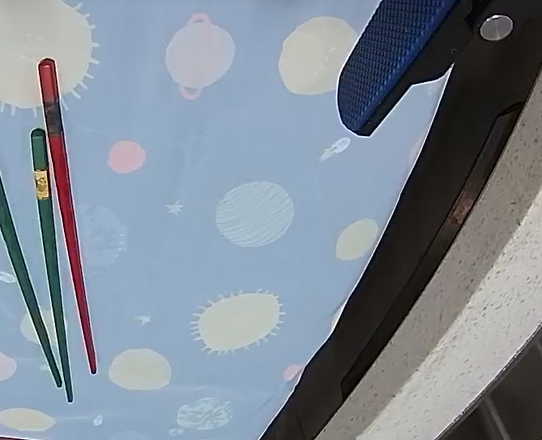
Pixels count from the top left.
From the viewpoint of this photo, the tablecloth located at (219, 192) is 11 inches away.
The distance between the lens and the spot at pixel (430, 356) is 13 inches.
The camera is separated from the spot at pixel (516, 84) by 11 inches.
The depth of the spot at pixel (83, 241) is 11 inches.
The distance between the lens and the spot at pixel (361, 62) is 4 inches.
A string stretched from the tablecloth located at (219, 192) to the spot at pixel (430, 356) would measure 8 inches.
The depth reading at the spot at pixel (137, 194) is 11 inches.
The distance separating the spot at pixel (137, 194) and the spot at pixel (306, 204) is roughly 4 inches.
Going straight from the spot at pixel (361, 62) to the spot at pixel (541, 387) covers 30 inches.
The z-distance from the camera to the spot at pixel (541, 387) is 27 inches.
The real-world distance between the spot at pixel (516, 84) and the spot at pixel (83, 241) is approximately 11 inches.
